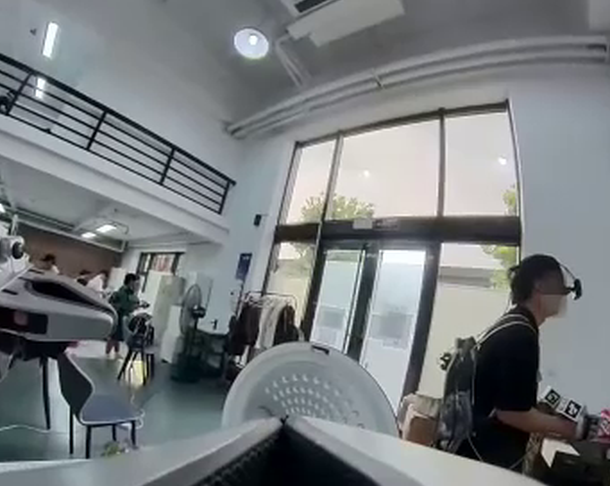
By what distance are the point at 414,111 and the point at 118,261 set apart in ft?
22.93

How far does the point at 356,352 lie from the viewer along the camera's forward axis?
123.16 inches

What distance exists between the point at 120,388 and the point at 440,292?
3.86m

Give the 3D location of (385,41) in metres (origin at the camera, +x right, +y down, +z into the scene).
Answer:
(1.272, -3.180, 3.801)

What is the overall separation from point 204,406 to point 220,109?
5.29m

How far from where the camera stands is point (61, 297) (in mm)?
203

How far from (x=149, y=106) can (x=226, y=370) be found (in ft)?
14.69

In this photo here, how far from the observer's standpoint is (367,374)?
0.28 m

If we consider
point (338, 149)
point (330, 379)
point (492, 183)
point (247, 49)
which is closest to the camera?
point (330, 379)

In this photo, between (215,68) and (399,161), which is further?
(215,68)

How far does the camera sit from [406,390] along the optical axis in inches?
102.48

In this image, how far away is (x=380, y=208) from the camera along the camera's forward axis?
371.1 cm

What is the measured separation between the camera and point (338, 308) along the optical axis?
3.50 metres

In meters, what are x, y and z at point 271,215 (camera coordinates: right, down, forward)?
(-0.568, -0.474, 4.555)

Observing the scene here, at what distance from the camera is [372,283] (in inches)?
132.54

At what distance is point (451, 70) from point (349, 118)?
1.71 metres

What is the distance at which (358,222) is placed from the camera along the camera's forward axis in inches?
147.47

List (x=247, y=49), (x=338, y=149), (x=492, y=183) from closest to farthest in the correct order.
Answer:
1. (x=492, y=183)
2. (x=247, y=49)
3. (x=338, y=149)

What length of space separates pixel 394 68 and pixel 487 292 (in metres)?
3.11

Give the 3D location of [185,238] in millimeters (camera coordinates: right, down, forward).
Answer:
(-2599, -146, 5592)

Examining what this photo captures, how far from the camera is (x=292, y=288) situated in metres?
4.04

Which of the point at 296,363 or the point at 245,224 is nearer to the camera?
the point at 296,363

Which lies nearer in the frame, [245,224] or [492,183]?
[492,183]
